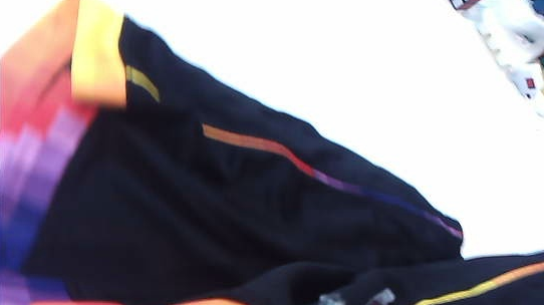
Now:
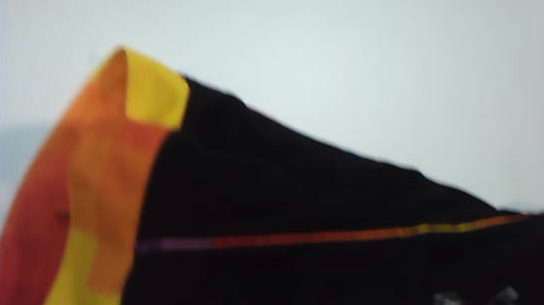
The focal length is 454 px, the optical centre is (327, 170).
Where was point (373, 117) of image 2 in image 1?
[276, 81]
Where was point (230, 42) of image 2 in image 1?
[159, 8]
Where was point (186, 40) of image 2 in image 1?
[124, 0]
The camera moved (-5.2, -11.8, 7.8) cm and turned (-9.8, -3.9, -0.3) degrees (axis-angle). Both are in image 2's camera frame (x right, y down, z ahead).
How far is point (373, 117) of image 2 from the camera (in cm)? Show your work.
Match in image 1: (276, 81)
Lens distortion: small
Corrected for the turn = (276, 81) rotated by (9.8, 3.9, 0.3) degrees = (306, -3)
Disparity in y = -3 - 117 = -120 px
Pixels from centre = -3 - 170 = -173 px
Depth = (focal length * move down - pixels from centre * move ahead) / disparity = (454 * (-11.8) - (-173) * 7.8) / (-120) = (-5357.2 - (-1349.4)) / (-120) = -4007.8 / (-120) = 33.4 cm
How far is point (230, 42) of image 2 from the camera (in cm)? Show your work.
Match in image 1: (159, 8)
Lens distortion: small
Corrected for the turn = (159, 8) rotated by (9.8, 3.9, 0.3) degrees = (183, -82)
Disparity in y = -82 - 42 = -124 px
Pixels from centre = -82 - 170 = -252 px
Depth = (focal length * move down - pixels from centre * move ahead) / disparity = (454 * (-11.8) - (-252) * 7.8) / (-124) = (-5357.2 - (-1965.6)) / (-124) = -3391.6 / (-124) = 27.4 cm
